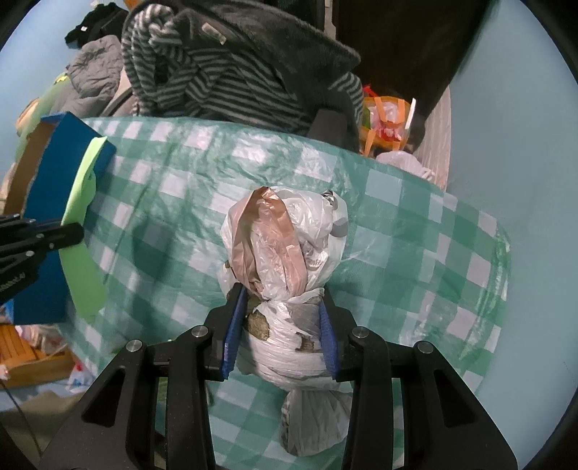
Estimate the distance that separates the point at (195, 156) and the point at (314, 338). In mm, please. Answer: 221 mm.
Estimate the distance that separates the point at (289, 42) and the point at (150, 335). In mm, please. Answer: 413 mm.
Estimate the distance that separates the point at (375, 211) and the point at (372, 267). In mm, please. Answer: 52 mm.
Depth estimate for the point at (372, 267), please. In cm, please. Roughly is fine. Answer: 18 cm.
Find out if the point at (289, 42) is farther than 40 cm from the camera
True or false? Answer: False.
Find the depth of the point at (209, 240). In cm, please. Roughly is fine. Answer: 21 cm.
